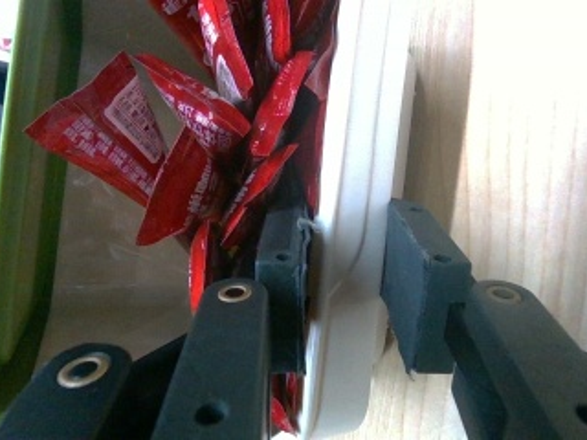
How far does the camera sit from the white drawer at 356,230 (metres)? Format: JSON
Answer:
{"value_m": 0.088}
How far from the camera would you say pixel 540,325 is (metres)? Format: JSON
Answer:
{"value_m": 0.060}
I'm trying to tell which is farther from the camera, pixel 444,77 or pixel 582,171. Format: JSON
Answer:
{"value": "pixel 444,77"}
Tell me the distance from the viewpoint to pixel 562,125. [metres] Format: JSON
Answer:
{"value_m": 0.105}
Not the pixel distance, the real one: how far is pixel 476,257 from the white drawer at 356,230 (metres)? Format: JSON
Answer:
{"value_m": 0.059}
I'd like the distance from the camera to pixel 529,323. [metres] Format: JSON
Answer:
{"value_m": 0.060}
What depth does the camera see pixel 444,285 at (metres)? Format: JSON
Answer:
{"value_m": 0.069}
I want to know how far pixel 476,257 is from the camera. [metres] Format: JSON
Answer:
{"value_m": 0.125}
